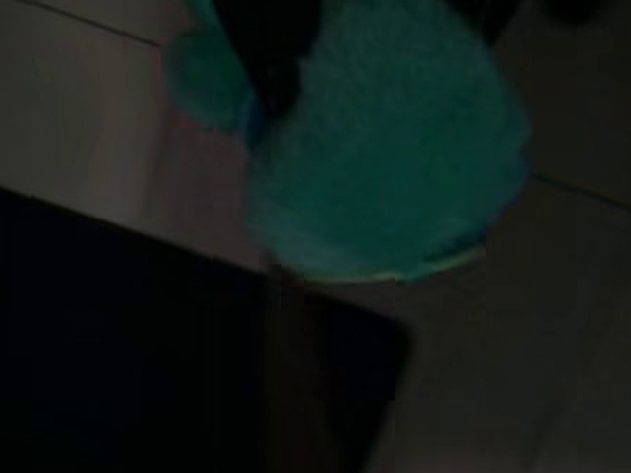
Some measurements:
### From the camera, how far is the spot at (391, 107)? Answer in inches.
Close to 2.9 inches.

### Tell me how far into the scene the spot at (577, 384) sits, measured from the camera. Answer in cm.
76.9 centimetres from the camera.

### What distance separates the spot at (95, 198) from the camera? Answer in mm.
About 699 millimetres.

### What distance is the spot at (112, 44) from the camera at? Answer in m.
Approximately 0.644 metres.

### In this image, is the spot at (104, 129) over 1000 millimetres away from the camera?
No

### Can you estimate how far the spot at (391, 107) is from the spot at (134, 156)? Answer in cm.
They're about 65.5 centimetres apart.

